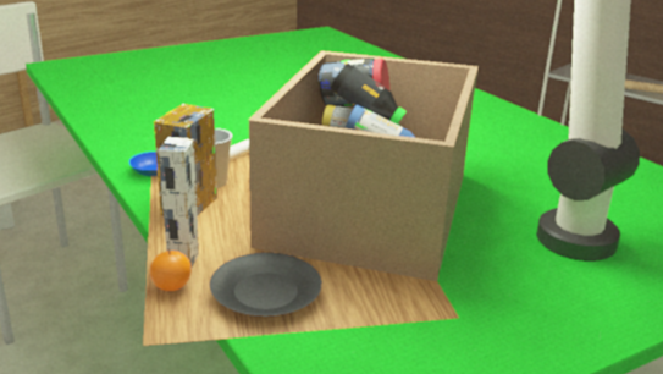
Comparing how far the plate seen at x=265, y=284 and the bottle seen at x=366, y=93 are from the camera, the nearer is the plate.
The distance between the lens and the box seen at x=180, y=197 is forty-one inches.
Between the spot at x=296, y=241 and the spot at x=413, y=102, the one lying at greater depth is the spot at x=413, y=102.
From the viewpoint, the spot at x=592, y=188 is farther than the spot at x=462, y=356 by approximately seven inches.
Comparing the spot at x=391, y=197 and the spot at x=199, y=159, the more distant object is the spot at x=199, y=159.
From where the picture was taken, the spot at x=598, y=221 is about forty-five inches away.
